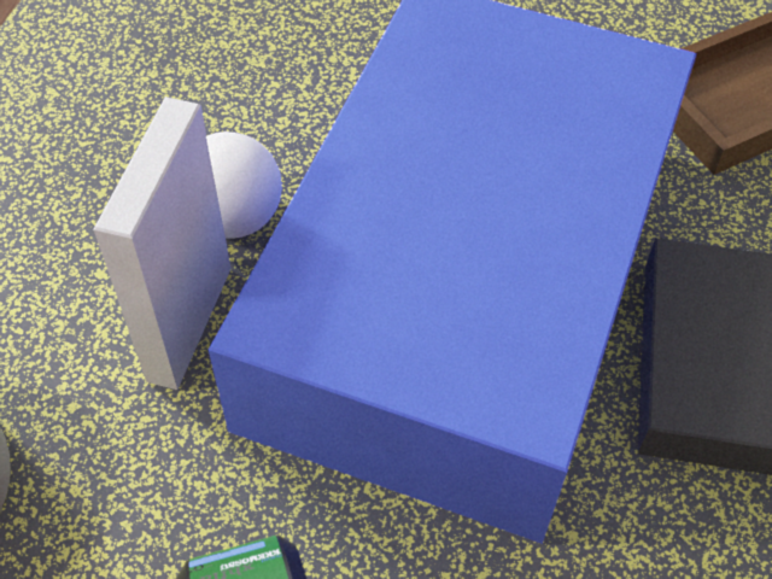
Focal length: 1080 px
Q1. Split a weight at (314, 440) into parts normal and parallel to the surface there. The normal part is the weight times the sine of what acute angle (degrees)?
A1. Approximately 0°.

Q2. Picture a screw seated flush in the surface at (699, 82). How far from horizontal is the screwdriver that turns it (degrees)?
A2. Approximately 90°.

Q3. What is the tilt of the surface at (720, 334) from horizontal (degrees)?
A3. Approximately 0°.

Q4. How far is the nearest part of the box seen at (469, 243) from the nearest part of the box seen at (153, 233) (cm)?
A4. Approximately 2.5 centimeters.

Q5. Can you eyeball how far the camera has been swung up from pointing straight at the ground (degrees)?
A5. Approximately 35°.

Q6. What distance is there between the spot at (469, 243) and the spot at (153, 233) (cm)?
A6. Approximately 10.8 centimeters.

